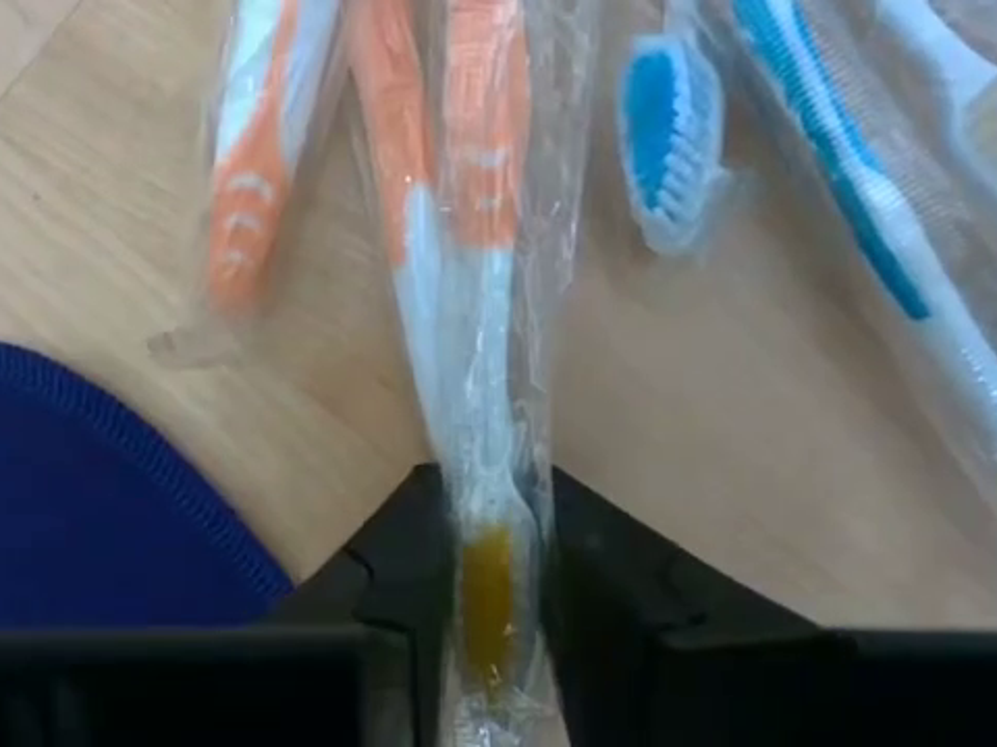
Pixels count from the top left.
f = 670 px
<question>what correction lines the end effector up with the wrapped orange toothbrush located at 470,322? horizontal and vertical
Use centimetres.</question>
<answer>0 cm left / 3 cm up.</answer>
